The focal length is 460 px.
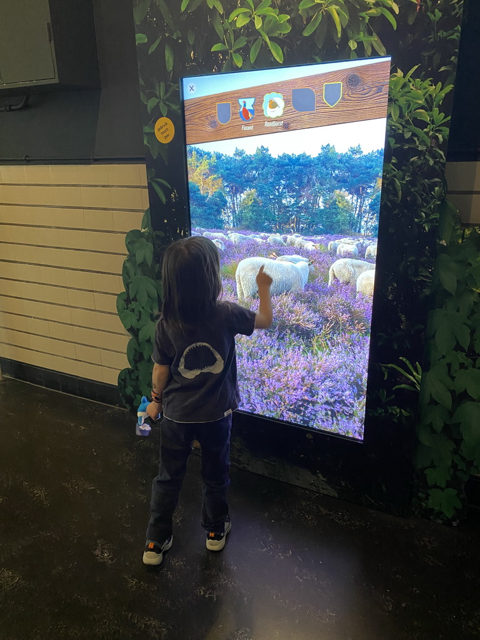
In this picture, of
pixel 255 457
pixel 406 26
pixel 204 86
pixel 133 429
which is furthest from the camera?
pixel 133 429

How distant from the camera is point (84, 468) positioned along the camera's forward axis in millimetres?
2355

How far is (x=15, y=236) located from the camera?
2.99 meters

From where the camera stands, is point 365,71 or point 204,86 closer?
point 365,71

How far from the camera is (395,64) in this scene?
4.91 feet

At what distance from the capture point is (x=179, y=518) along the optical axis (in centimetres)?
201

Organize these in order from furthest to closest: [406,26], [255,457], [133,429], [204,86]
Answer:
1. [133,429]
2. [255,457]
3. [204,86]
4. [406,26]

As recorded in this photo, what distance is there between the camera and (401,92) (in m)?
1.50

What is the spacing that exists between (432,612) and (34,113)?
3009mm

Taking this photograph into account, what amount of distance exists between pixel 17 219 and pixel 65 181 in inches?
20.6

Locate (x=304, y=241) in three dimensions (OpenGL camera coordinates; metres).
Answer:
(0.26, 0.32, -1.87)

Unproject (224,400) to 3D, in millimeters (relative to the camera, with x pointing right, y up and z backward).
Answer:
(-54, -281, -1622)

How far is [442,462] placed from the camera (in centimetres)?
188

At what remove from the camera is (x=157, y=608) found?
5.22ft

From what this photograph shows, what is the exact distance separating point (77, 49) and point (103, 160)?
0.52 m

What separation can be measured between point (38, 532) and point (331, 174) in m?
1.88

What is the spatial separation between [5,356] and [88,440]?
123 cm

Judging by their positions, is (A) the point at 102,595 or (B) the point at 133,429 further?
(B) the point at 133,429

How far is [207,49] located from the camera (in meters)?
1.80

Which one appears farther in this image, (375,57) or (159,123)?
(159,123)

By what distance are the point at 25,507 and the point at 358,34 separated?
7.60ft

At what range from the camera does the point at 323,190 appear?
178 cm

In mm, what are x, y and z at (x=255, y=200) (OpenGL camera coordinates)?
(66, 495, -1926)
